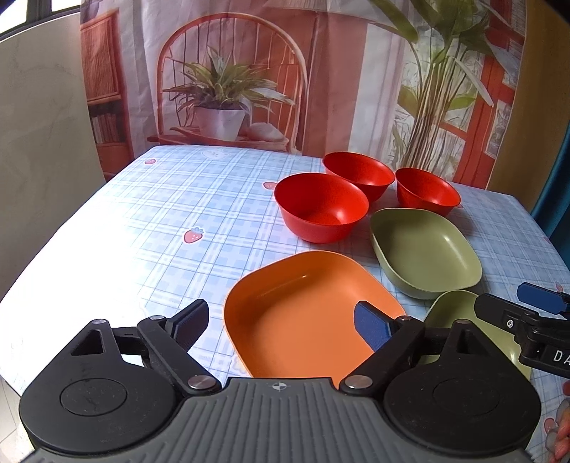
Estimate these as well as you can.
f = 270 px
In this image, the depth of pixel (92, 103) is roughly 62 cm.
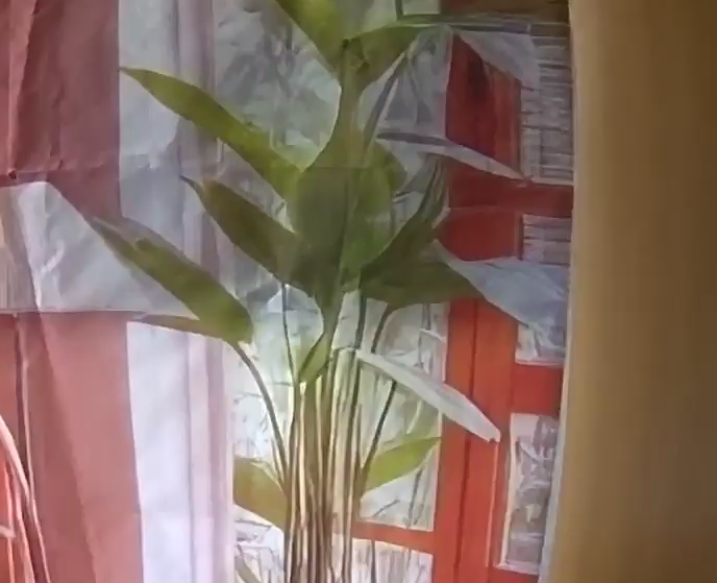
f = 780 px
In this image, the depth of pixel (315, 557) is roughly 73 cm.
